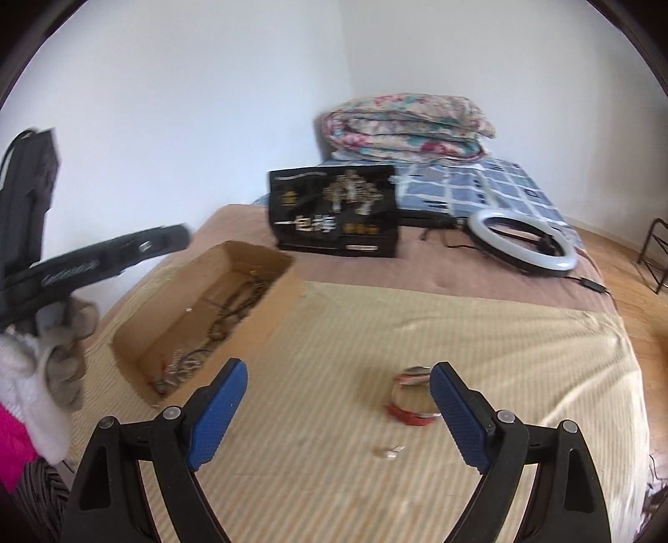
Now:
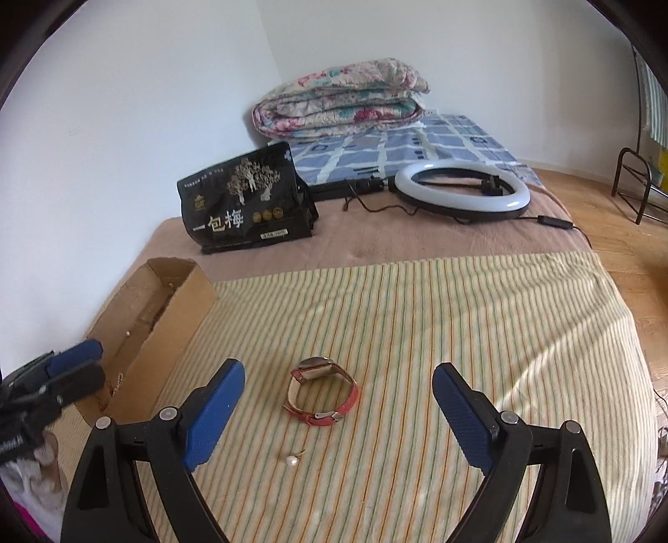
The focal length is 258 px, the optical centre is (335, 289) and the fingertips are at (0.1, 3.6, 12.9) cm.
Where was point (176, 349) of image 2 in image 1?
[257, 338]
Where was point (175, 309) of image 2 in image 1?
[271, 299]
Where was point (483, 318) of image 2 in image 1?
[537, 354]
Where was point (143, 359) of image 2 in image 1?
[232, 342]
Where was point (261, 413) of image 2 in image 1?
[358, 412]
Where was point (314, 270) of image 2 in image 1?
[405, 290]
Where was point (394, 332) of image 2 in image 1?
[475, 355]
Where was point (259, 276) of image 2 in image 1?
[350, 284]
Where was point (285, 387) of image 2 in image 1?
[384, 390]
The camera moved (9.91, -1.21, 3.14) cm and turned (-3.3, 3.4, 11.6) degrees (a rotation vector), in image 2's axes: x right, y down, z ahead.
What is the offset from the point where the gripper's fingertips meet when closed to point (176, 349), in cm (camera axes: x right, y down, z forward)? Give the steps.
Same point in image 1: (257, 338)
Lens distortion: too large to triangulate
Depth ≈ 26.9 cm
Right of the camera ≈ -19.8 cm
Down from the camera ≈ 7.4 cm
From the fingertips = (right, down, depth) − fingertips = (-19.8, 7.4, 26.9) − (0.1, 3.6, 12.9) = (-19.9, 3.8, 14.0) cm
Between the fingers? no
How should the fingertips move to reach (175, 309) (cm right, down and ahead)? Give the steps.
Same point in image 1: (271, 299)
Lens distortion: too large to triangulate
Depth ≈ 26.3 cm
Right of the camera ≈ -19.1 cm
Down from the camera ≈ 2.4 cm
From the fingertips = (right, down, depth) − fingertips = (-19.1, 2.4, 26.3) − (0.1, 3.6, 12.9) = (-19.2, -1.2, 13.4) cm
Between the fingers? no
